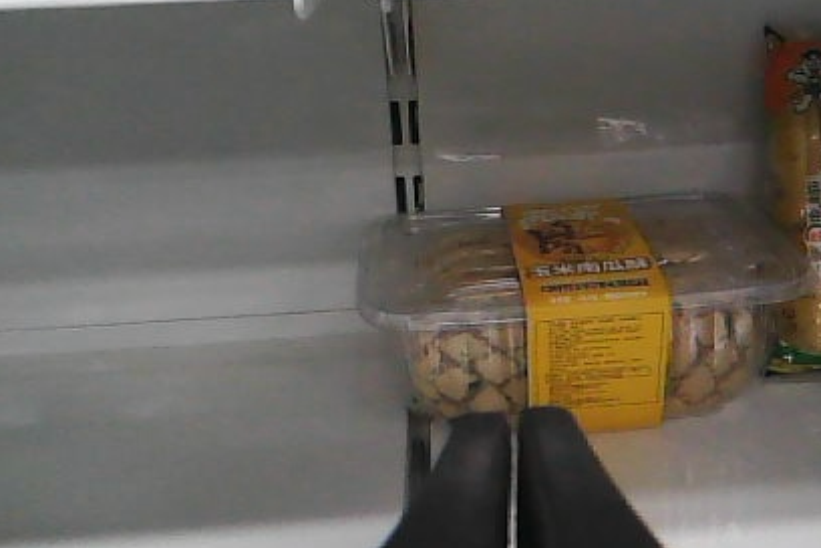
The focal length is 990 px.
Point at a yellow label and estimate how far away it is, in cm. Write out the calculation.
Location: (598, 299)
Endpoints: (528, 323), (672, 304)
Apparent size = √((672 − 528)² + (323 − 304)²) = 145 px
Physical size ≈ 7.3 cm
Distance from the camera = focal length × physical size / apparent size = 990 × 7.3 / 145 = 49.8 cm
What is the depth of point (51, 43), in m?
0.597
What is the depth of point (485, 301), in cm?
50.8
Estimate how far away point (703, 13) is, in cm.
60.8
